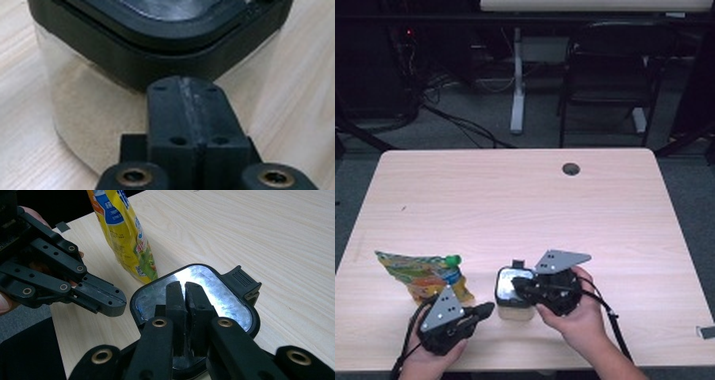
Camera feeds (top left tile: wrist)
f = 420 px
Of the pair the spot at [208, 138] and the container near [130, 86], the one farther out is the container near [130, 86].
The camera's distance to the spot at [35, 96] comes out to 8.2 in.
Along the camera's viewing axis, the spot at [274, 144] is 7.7 in out.
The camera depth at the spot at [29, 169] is 7.0 in.
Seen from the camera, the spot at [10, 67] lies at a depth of 8.7 in.
